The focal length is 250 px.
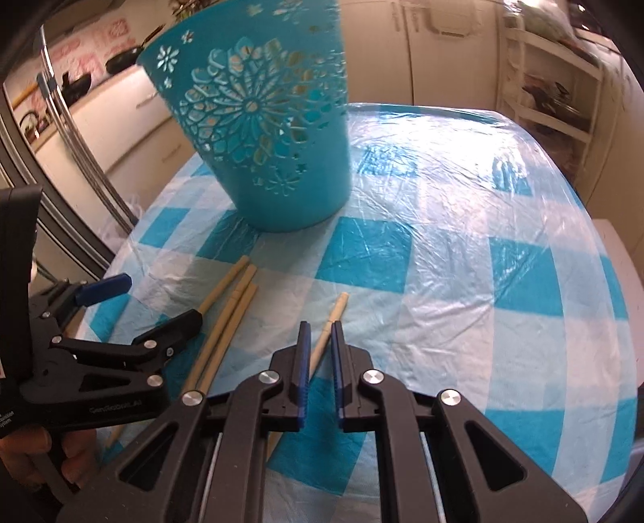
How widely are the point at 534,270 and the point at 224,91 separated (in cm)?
20.7

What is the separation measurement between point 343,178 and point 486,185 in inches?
4.99

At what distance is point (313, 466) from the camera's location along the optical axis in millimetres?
90

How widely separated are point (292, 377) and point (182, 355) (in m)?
0.101

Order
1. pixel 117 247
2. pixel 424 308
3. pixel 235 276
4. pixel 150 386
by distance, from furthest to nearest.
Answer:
pixel 117 247 > pixel 235 276 > pixel 424 308 > pixel 150 386

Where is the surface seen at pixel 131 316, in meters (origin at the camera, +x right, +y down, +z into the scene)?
(-0.168, 0.041, 0.167)

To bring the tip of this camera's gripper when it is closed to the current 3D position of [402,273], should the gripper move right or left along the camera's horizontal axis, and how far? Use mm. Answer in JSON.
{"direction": "right", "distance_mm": 47}

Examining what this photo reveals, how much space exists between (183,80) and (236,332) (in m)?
0.146

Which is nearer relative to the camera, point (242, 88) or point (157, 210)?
point (242, 88)

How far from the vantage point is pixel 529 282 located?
4.55 inches

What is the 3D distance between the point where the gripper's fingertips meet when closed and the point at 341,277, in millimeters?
40

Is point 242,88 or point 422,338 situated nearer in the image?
point 242,88

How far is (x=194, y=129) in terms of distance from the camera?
4.38 inches

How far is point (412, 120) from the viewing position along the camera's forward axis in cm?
25.1

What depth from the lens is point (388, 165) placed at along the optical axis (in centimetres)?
20.8

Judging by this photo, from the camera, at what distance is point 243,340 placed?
0.454 feet

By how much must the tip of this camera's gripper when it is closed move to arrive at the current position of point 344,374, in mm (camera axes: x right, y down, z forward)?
(7, 1, -46)

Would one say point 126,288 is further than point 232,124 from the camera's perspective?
Yes

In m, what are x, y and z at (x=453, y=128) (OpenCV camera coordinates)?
(0.155, -0.167, 0.228)

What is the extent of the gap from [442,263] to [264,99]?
0.446 ft

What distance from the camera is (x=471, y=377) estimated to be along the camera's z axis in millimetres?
98

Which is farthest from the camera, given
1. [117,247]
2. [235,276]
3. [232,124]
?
[117,247]

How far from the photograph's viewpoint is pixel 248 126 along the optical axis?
0.357 feet

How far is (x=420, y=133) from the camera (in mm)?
232

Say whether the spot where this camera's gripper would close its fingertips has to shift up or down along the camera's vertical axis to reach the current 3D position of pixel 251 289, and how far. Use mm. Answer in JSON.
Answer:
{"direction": "up", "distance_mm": 23}

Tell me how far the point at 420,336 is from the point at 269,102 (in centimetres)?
14.1

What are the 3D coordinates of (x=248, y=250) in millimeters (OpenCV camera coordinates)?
(-56, -15, 182)
